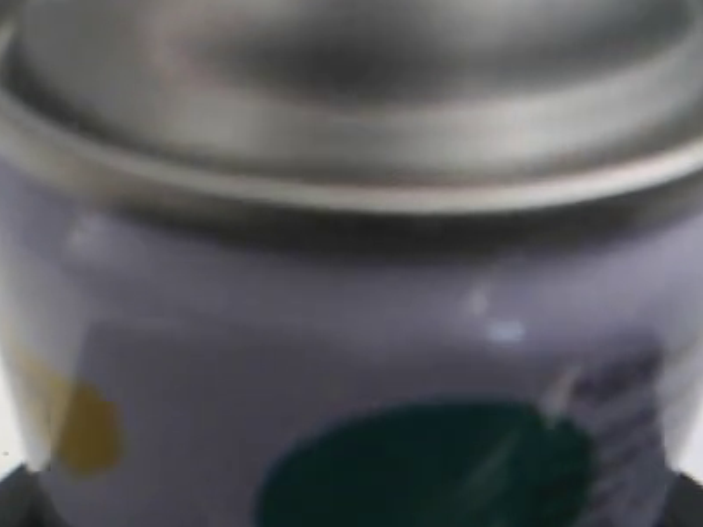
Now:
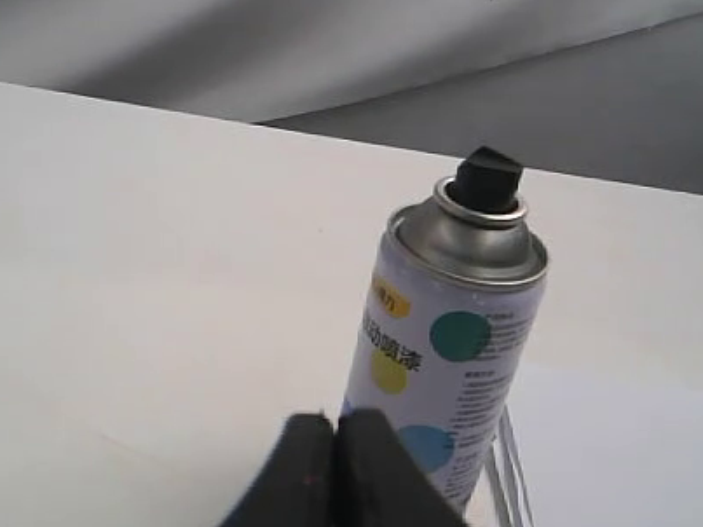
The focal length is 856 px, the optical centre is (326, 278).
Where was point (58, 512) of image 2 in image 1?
out of view
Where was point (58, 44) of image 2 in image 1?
out of view
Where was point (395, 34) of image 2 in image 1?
out of view
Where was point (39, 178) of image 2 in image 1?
out of view
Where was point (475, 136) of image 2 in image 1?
out of view
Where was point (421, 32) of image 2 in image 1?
out of view
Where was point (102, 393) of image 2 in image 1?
out of view
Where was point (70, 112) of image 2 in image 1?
out of view
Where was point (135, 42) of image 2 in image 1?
out of view
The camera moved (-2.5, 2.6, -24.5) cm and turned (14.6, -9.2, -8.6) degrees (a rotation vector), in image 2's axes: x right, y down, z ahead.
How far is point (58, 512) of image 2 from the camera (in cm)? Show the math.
Match in image 1: out of view, so can't triangulate
Depth: about 33.3 cm
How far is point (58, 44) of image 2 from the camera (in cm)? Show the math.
Match in image 1: out of view, so can't triangulate
Depth: about 81.1 cm
